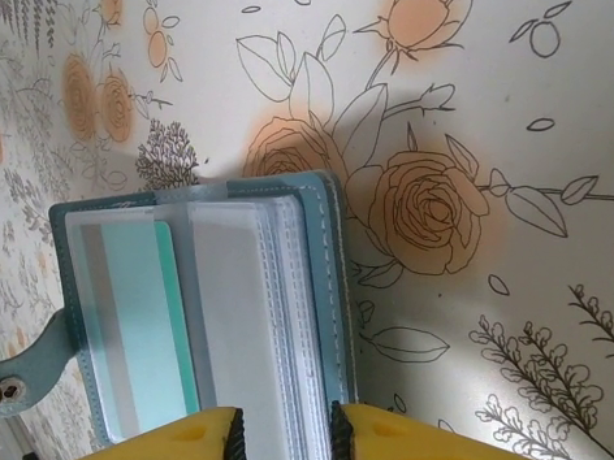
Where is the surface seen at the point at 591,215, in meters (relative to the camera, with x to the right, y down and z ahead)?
(0.045, -0.002, 0.083)

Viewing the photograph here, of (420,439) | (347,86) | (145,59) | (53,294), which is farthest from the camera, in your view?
(53,294)

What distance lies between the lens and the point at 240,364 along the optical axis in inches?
5.10

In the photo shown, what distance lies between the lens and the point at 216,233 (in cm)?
12.6

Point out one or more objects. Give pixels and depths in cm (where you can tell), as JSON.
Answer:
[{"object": "clear sleeves", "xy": [253, 313]}, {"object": "mint-green card", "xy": [135, 313], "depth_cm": 17.0}]

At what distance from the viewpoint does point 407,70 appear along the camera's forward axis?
0.103 metres

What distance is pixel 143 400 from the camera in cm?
17.8

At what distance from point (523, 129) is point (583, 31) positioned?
1.7 centimetres

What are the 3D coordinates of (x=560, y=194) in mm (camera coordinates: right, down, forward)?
(42, -6, 86)

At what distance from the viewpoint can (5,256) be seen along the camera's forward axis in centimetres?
40.0

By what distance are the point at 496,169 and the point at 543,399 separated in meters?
0.043

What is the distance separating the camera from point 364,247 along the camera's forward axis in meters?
0.119

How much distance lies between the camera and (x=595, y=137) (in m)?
0.081

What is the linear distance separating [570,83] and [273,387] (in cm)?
8.5

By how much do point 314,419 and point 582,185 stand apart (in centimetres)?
7.0

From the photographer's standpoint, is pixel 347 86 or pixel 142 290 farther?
pixel 142 290

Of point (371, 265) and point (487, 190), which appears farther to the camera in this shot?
point (371, 265)

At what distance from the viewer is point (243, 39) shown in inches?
5.40
